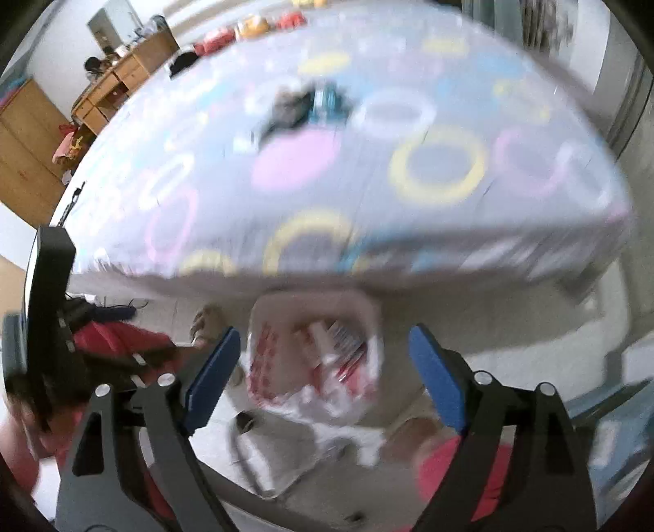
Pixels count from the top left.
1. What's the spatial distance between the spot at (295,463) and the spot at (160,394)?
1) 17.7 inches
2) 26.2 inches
2) 26.2 inches
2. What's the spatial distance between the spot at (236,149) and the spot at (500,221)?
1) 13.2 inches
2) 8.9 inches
1) 13.2 inches
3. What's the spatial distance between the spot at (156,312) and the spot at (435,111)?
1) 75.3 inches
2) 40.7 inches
2) 40.7 inches
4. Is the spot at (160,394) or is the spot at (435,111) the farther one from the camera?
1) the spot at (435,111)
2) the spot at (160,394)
1) the spot at (435,111)
